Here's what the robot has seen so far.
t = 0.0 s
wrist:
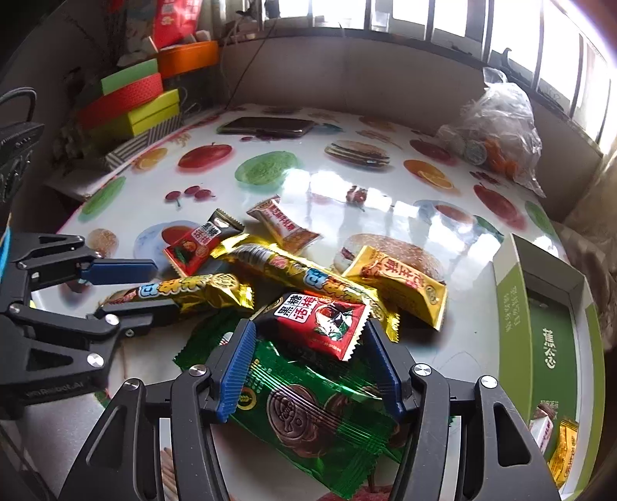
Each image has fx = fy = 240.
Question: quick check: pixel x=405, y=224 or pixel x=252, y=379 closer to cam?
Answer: pixel x=252, y=379

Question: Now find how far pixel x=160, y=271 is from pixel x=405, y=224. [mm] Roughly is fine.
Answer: 223

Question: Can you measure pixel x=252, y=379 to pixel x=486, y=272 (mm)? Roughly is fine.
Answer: 211

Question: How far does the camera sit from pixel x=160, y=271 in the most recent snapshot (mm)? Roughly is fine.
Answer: 171

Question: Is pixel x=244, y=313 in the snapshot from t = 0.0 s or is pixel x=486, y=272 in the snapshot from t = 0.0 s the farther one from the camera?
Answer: pixel x=486, y=272 in the snapshot from t = 0.0 s

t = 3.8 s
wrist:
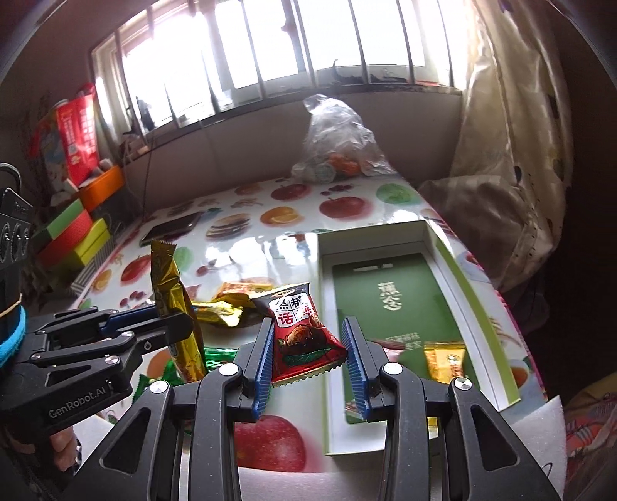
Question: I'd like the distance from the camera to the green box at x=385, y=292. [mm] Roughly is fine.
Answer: 247

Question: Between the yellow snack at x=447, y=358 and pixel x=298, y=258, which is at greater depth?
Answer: pixel x=298, y=258

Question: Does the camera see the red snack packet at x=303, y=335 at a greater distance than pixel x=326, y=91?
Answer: No.

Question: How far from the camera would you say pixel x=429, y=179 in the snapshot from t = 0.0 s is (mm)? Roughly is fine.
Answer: 272

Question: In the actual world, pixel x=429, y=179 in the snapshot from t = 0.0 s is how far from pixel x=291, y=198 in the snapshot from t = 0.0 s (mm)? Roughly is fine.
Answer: 189

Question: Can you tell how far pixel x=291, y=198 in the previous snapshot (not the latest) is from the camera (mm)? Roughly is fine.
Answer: 231

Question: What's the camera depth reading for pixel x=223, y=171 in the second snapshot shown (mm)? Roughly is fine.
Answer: 625

